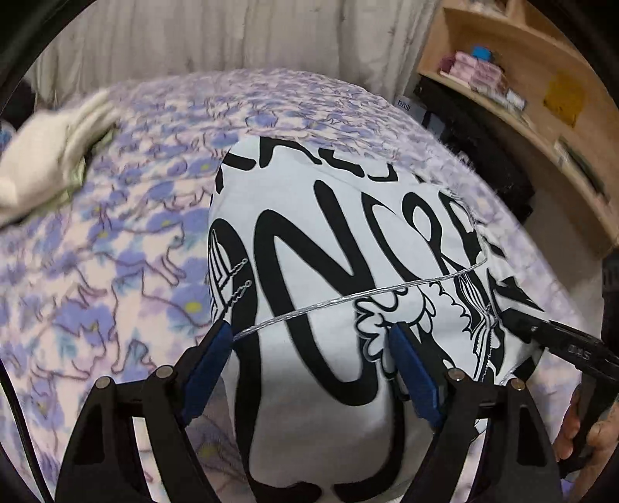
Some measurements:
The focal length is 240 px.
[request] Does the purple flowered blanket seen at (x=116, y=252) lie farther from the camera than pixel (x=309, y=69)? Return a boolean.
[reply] False
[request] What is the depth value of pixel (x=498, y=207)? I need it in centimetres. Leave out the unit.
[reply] 44.3
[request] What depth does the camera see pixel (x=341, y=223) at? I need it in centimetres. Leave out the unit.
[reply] 14.1
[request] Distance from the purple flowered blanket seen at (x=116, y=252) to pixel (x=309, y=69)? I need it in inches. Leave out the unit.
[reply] 50.0
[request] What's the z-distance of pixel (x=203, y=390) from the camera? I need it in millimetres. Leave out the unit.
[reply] 73
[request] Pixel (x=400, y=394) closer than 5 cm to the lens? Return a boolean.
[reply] False
